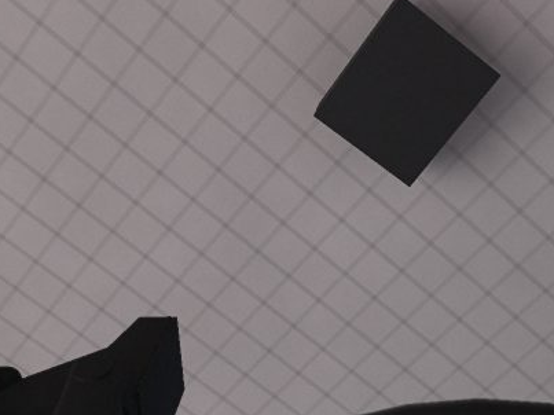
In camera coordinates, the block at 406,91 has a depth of 197 millimeters.
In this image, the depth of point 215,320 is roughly 267 millimeters.
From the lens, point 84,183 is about 255 millimeters away.
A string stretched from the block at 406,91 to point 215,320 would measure 133 millimeters.
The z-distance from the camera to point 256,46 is 228 millimeters.
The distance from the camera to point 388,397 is 269 millimeters.
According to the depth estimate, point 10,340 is 284 millimeters from the camera.
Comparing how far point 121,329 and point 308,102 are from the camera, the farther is point 121,329.
